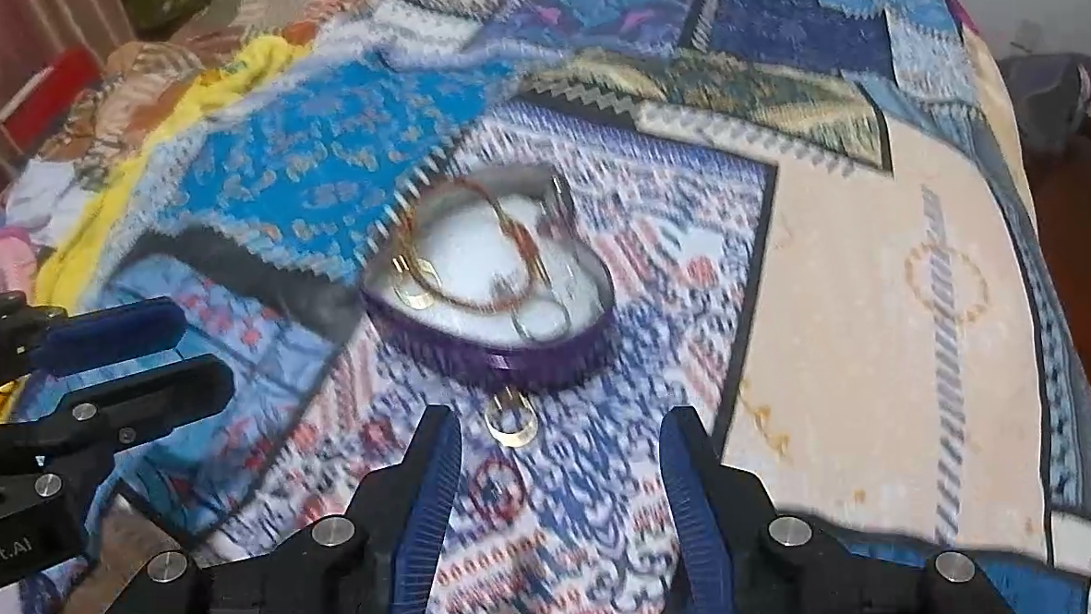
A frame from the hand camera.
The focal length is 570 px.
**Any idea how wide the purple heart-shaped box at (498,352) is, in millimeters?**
98 mm.

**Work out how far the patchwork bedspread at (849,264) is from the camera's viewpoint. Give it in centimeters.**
25.6 cm.

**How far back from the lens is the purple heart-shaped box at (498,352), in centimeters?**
20.1 cm.

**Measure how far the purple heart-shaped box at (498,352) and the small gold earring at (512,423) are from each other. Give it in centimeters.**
3.0 cm.

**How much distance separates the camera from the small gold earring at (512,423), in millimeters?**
209 mm.

